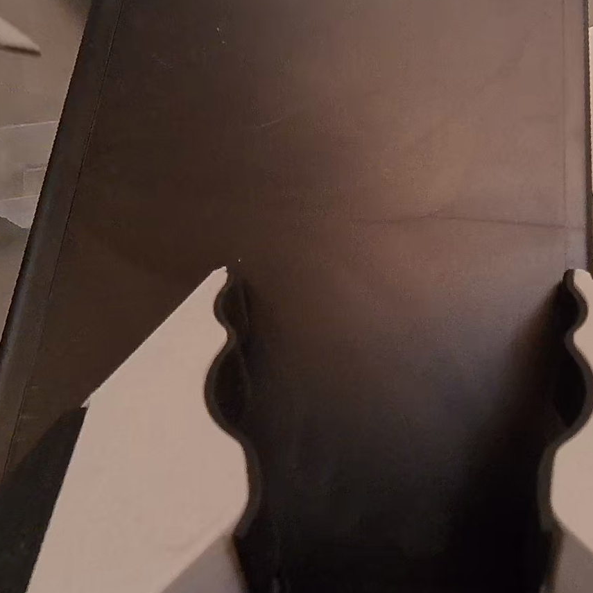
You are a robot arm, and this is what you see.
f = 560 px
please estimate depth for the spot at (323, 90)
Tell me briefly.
From the viewpoint of this photo, the spot at (323, 90) is 17.0 centimetres away.
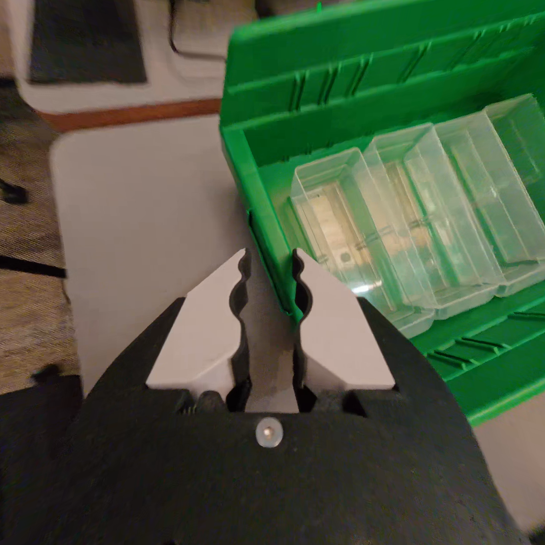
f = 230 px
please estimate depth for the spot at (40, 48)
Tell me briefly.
From the viewpoint of this photo, the spot at (40, 48) is 19.9 centimetres away.
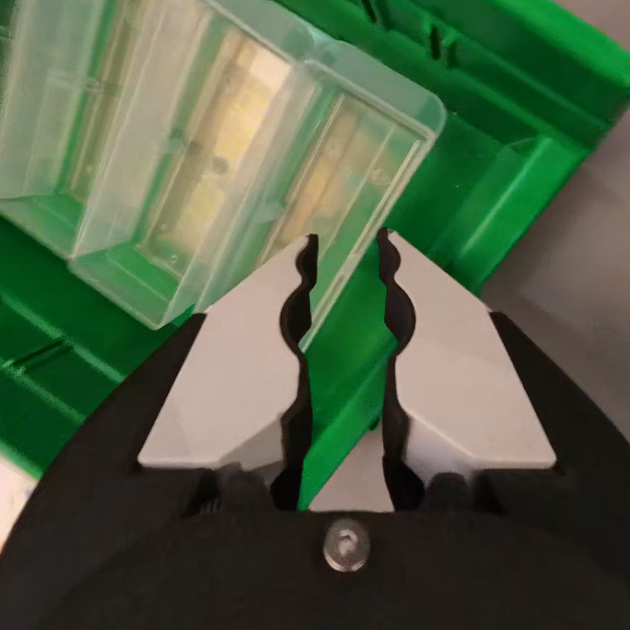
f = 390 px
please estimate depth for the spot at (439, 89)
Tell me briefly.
From the viewpoint of this photo, the spot at (439, 89) is 13.5 centimetres away.
